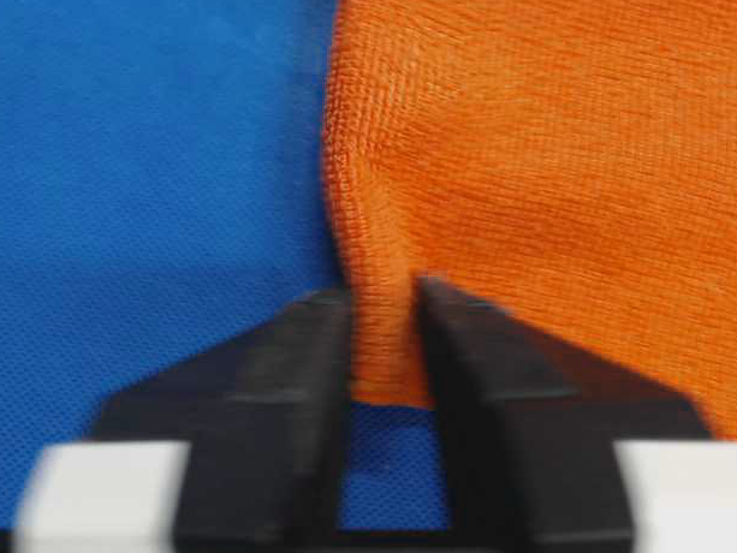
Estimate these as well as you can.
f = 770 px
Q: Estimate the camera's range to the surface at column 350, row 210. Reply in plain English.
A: The z-distance from the camera to the surface at column 350, row 210 is 165 mm.
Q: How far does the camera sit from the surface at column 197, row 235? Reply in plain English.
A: The estimated depth of the surface at column 197, row 235 from the camera is 161 mm.
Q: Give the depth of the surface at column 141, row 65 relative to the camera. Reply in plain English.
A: The z-distance from the camera to the surface at column 141, row 65 is 164 mm.
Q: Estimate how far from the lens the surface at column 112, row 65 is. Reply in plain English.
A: Relative to the camera, the surface at column 112, row 65 sits at a depth of 164 mm.
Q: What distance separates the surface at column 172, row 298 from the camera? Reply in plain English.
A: The depth of the surface at column 172, row 298 is 160 mm.
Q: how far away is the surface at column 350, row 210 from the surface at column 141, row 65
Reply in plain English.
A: A string stretched from the surface at column 141, row 65 to the surface at column 350, row 210 would measure 55 mm.
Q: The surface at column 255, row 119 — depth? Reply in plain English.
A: From the viewpoint of this photo, the surface at column 255, row 119 is 164 mm away.
